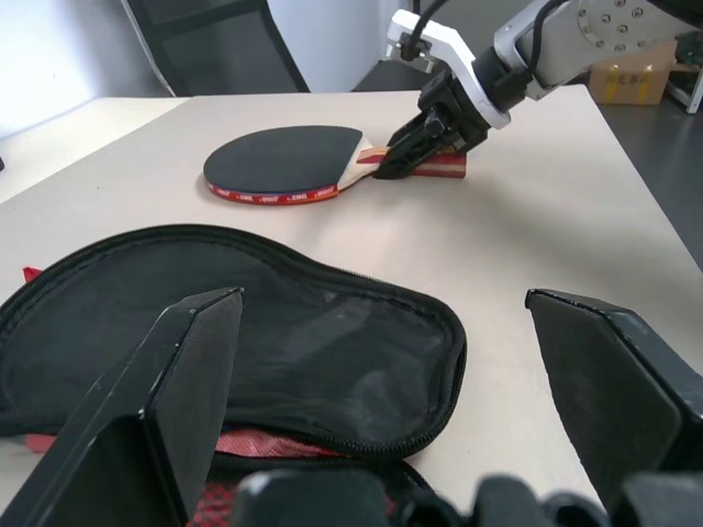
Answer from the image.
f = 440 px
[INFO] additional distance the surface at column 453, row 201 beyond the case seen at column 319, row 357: 134 millimeters
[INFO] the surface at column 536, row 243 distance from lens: 302 millimeters
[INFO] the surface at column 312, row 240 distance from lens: 332 millimeters
